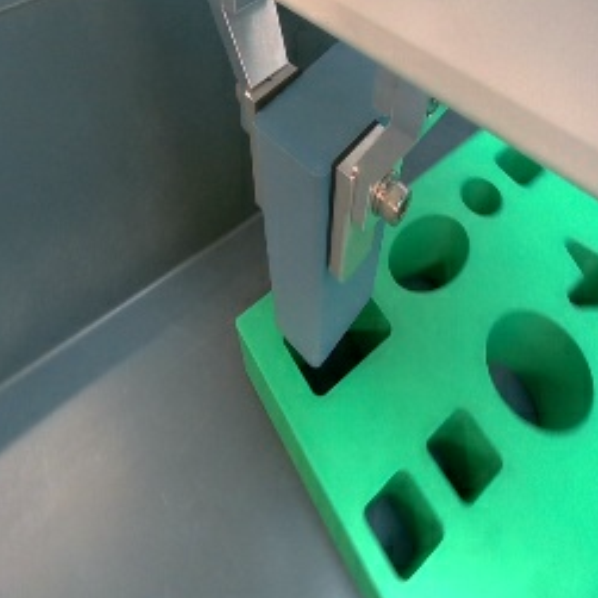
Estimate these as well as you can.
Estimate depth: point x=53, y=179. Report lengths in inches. 8.2
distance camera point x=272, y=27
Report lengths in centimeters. 12.0
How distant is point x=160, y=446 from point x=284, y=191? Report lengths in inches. 6.3
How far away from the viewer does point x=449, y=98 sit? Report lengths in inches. 2.9
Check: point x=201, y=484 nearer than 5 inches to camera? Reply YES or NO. NO
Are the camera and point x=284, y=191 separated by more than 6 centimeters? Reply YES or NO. YES
